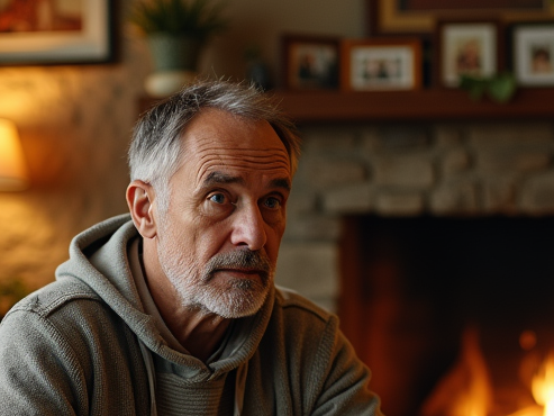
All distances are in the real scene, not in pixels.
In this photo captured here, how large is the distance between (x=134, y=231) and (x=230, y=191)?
8.5 inches

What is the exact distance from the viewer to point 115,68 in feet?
14.0

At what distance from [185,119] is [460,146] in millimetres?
2126

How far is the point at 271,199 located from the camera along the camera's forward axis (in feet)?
6.48

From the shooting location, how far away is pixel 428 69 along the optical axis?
403 cm

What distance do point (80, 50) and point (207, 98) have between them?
93.5 inches

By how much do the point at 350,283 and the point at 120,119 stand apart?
101 cm

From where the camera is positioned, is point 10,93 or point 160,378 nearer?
point 160,378

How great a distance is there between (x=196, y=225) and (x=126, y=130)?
7.71 feet

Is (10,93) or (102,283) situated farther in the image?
(10,93)

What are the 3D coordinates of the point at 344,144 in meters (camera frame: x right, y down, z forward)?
(0.23, -0.22, 3.99)

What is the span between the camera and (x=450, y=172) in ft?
13.0

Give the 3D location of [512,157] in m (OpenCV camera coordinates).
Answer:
(0.79, -0.17, 3.92)

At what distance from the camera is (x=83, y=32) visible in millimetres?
4261

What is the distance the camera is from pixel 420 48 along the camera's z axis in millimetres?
3986

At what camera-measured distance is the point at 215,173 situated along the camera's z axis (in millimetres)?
1913

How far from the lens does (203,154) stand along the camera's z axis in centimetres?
193

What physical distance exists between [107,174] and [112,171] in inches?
0.9

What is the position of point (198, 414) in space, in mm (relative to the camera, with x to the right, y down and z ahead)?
(-125, 329, 1848)

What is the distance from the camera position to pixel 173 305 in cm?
194

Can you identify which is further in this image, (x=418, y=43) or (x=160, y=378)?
(x=418, y=43)
